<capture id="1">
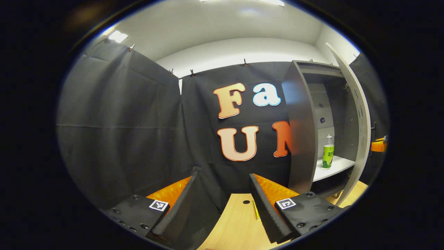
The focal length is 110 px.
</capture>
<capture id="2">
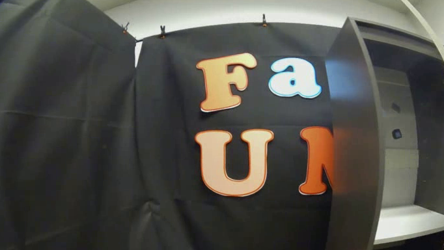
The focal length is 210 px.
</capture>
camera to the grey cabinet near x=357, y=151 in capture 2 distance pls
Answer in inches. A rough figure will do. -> Maybe 18 inches.
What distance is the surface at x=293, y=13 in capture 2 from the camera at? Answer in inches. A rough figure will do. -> Approximately 38 inches.
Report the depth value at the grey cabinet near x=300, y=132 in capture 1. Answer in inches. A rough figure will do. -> Approximately 5 inches.
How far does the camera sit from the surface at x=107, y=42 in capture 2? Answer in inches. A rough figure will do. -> Roughly 30 inches.
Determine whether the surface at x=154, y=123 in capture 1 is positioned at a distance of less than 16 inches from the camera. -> yes
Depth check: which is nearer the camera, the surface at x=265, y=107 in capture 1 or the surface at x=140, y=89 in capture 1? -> The closer one is the surface at x=140, y=89 in capture 1.
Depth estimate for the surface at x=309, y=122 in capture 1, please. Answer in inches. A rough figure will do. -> About 4 inches.
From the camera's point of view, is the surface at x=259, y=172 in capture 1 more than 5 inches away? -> yes
